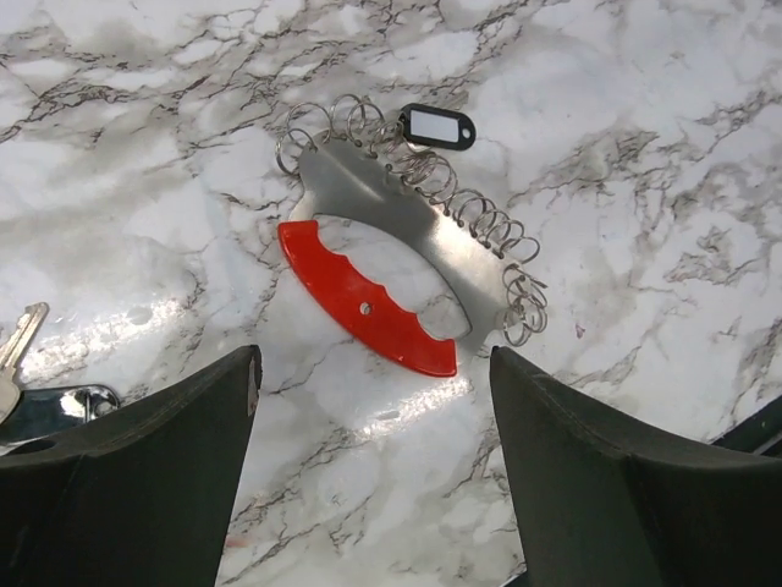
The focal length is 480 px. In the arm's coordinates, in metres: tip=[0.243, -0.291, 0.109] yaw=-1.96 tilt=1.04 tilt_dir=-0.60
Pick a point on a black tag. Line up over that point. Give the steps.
Black tag: at (436, 126)
Going straight down, the gripper lands at: (317, 361)
Gap right in the image ≈ 0.064 m
Gap up in the image ≈ 0.131 m
Image right, in the arm's axes = (cos(yaw), sin(yaw)) = (cos(-1.96), sin(-1.96)) = (-0.379, -0.925)
Image up, in the arm's axes = (-sin(yaw), cos(yaw)) = (0.925, -0.379)
Move = gap right × image right + gap up × image up = 0.064 × (-0.379, -0.925) + 0.131 × (0.925, -0.379) = (0.097, -0.109) m
Goal = tip + move = (0.243, -0.291) + (0.097, -0.109) = (0.340, -0.400) m
Length of the move = √(0.097² + (-0.109)²) = 0.146 m
Lined up before the move (within 0.02 m)? 0.146 ≥ 0.02, so no
